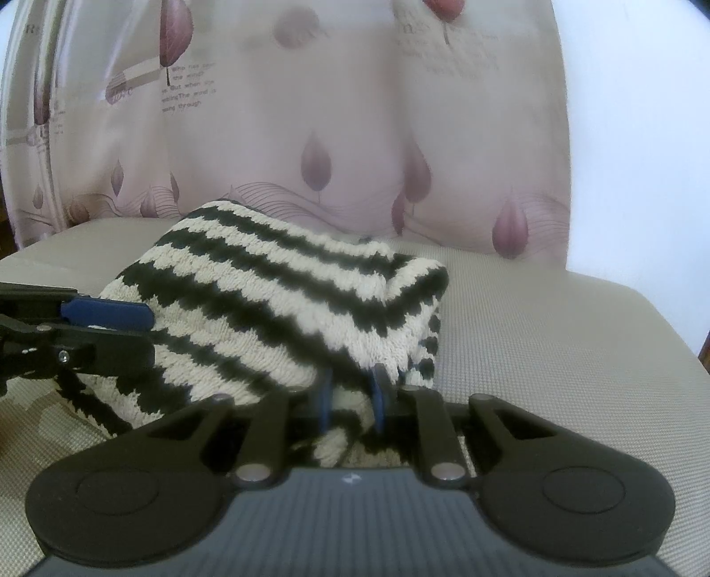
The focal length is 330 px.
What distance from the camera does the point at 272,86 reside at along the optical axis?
447 millimetres

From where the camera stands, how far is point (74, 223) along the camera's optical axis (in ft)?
2.116

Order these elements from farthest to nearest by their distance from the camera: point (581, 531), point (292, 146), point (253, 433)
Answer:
1. point (292, 146)
2. point (253, 433)
3. point (581, 531)

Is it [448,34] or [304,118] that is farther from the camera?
[304,118]

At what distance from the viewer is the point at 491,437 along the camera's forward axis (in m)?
0.065

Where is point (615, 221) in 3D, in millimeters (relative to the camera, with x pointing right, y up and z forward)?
(448, 131, 428)

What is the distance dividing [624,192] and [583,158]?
0.325 feet

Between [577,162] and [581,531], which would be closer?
[581,531]

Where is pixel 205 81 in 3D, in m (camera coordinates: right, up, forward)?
(-0.241, 0.356, 0.428)

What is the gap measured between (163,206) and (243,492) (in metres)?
0.681

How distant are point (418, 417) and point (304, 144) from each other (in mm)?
499

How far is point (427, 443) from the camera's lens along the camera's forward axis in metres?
0.065

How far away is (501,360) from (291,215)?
0.425 metres

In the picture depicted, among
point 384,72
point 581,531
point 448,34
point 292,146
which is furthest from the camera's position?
point 292,146

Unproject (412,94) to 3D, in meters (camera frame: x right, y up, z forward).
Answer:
(0.082, 0.275, 0.388)

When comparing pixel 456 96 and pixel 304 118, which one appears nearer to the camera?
pixel 456 96

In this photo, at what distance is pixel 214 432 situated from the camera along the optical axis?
6.5 centimetres

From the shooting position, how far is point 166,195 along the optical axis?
0.572 metres

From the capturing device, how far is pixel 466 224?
1.555ft

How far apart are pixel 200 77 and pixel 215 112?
0.237 ft

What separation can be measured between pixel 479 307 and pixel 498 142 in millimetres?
283

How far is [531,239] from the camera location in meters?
0.470

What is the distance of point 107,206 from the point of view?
63.7 centimetres
